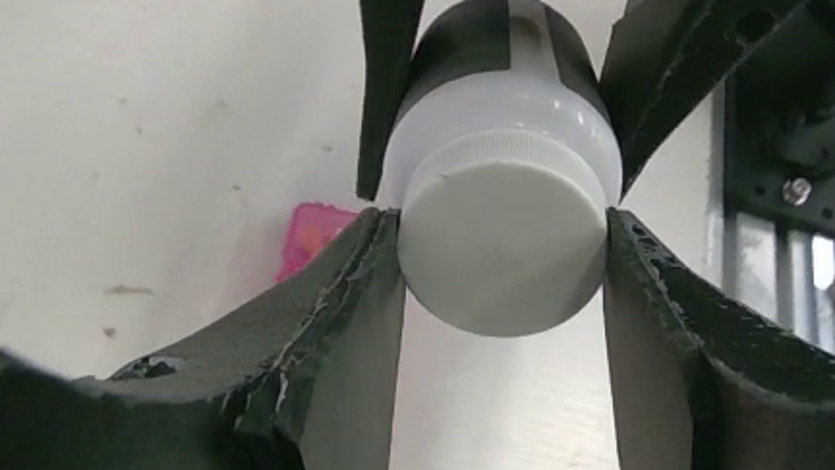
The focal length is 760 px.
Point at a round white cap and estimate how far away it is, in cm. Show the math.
Pixel: (501, 244)
Opposite edges: (499, 336), (507, 129)
Apparent size = √((507 - 499)² + (336 - 129)²) = 207 px
Actual size ≈ 4.0 cm
Depth = focal length × actual size / apparent size = 760 × 4.0 / 207 = 14.7 cm
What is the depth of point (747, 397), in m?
0.060
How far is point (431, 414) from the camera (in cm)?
28.6
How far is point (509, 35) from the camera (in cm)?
17.2
